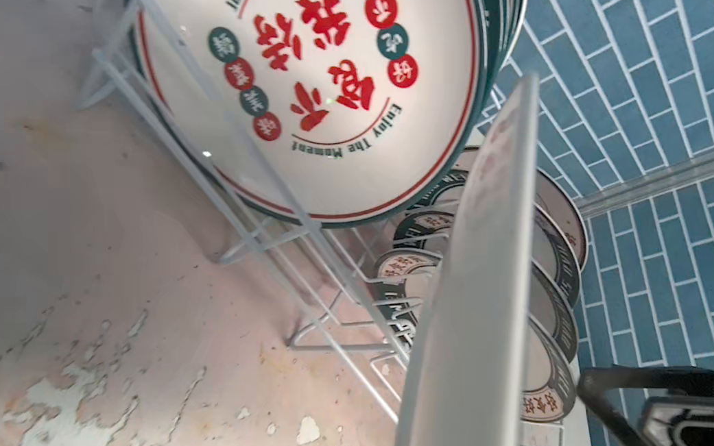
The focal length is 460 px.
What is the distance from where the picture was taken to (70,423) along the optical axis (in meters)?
0.23

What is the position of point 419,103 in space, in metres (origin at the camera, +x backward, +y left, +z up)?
(-0.282, -0.039, 0.066)

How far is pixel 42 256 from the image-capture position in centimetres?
24.8

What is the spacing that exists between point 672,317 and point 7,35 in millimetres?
954

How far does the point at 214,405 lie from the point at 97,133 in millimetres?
163

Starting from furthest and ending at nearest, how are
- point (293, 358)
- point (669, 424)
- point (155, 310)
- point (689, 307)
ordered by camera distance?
point (689, 307) → point (293, 358) → point (155, 310) → point (669, 424)

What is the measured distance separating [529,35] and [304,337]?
0.51 metres

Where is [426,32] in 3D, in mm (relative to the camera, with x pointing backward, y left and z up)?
(-263, -40, 97)

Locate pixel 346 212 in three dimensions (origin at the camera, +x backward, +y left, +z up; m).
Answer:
(-0.321, 0.006, 0.004)

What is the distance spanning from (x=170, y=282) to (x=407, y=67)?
0.18m

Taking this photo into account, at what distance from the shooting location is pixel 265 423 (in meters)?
0.30

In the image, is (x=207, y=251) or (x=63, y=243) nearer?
(x=63, y=243)

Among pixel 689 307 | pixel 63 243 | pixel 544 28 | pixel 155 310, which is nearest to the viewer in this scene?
pixel 63 243

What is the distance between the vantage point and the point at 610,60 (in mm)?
658

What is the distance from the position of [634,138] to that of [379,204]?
0.70m

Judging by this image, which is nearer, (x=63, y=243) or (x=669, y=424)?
(x=669, y=424)

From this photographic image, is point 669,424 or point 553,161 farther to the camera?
point 553,161

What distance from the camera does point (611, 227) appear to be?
3.027ft

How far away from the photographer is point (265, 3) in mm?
279

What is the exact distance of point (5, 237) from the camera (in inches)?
9.43

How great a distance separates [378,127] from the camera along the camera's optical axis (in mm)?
298

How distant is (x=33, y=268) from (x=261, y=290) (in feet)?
0.43

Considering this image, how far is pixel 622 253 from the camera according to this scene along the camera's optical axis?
88.8 centimetres
